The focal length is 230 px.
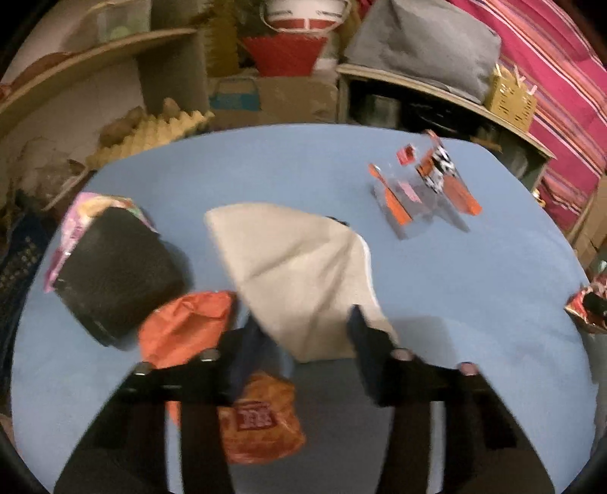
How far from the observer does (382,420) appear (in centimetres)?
9.1

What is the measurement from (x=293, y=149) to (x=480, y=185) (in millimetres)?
246

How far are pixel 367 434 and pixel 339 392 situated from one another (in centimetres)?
2.9

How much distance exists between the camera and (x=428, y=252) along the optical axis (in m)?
0.161

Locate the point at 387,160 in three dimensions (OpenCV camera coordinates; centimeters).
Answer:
(9.5, -10.1, 24.2)

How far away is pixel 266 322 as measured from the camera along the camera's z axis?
0.101 m

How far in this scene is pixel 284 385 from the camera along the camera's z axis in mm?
97

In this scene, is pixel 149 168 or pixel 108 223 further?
pixel 149 168

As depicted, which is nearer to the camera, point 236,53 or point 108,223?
point 108,223

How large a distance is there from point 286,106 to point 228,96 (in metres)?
0.169

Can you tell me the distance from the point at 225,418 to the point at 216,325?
5.1cm

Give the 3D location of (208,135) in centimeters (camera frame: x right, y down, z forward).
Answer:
(-13.2, -15.5, 27.5)

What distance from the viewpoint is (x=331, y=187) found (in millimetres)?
204

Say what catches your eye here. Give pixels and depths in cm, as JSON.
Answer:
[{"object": "grey cloth", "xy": [292, 265], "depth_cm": 10.4}, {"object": "orange packet", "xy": [262, 422], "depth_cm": 8.4}]

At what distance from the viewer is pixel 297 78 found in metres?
0.445

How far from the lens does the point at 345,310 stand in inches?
4.39

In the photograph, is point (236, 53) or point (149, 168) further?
point (236, 53)

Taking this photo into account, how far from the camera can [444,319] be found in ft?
0.414
